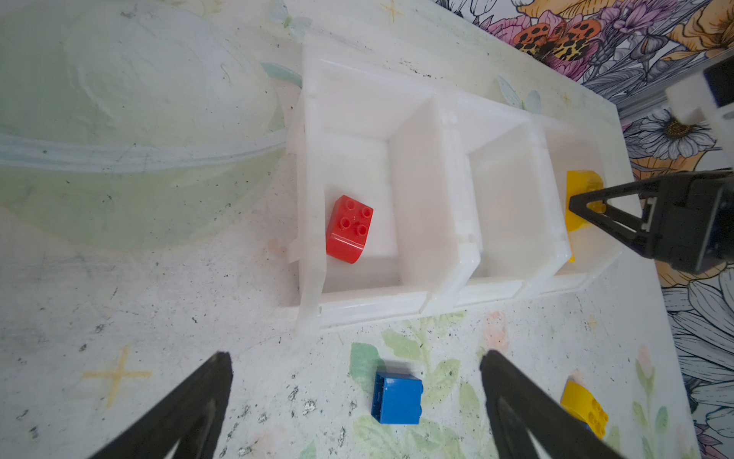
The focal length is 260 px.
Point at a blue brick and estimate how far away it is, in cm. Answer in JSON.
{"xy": [398, 389], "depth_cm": 21.1}
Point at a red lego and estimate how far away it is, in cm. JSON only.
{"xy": [348, 228], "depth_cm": 21.1}
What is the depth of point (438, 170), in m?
0.21
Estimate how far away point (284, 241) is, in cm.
21.2
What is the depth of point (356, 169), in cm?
25.3
